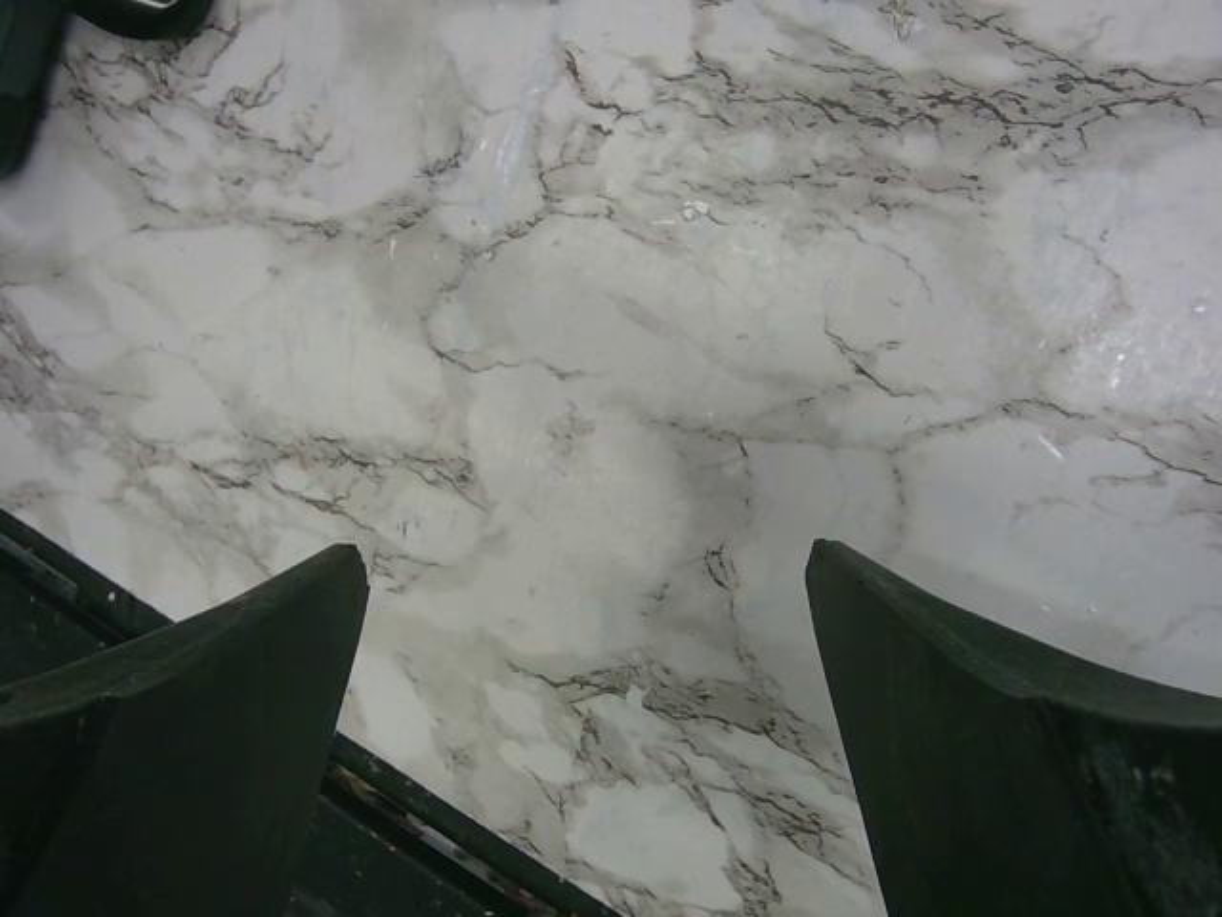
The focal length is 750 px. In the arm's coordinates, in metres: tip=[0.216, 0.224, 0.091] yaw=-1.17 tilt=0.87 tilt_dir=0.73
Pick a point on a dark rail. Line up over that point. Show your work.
Dark rail: pixel (58, 612)
Where the gripper would land: (689, 512)
Error right in the image ≈ -0.290 m
Error up in the image ≈ -0.055 m
Image right, in the arm's axes = (cos(yaw), sin(yaw)) = (cos(-1.17), sin(-1.17)) = (0.390, -0.921)
Image up, in the arm's axes = (-sin(yaw), cos(yaw)) = (0.921, 0.390)
Move = error right · image right + error up · image up = -0.290 · (0.390, -0.921) + (-0.055) · (0.921, 0.390) = (-0.164, 0.246) m
Target = tip + move = (0.216, 0.224) + (-0.164, 0.246) = (0.052, 0.470) m
Distance to move = √((-0.164)² + 0.246²) = 0.296 m
Lined up before moving (within 0.02 m)? 0.296 ≥ 0.02, so no
